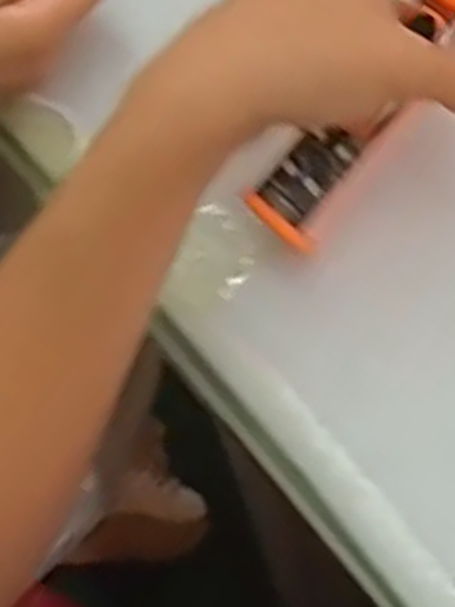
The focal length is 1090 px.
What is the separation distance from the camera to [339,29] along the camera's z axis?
1.090ft

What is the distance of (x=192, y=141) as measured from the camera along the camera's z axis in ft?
1.07

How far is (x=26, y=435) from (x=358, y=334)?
0.12 meters

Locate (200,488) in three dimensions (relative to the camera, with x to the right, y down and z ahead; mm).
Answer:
(-25, 181, 1135)

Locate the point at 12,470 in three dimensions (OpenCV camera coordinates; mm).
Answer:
(-67, 51, 360)

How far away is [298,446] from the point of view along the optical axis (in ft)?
1.23

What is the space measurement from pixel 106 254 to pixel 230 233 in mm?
91

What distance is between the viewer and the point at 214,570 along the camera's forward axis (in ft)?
3.73

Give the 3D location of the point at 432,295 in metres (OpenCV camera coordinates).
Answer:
(0.075, -0.003, 0.399)

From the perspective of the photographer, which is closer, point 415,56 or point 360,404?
point 415,56

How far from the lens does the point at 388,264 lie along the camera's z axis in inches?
15.70

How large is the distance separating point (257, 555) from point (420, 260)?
0.76 meters

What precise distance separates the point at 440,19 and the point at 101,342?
159mm

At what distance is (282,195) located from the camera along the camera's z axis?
0.38 metres

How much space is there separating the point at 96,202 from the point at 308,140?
9.1 cm

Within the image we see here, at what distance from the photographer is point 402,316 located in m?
0.40

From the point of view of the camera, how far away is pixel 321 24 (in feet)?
1.09

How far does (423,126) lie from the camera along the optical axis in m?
0.40

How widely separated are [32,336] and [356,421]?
11.7cm
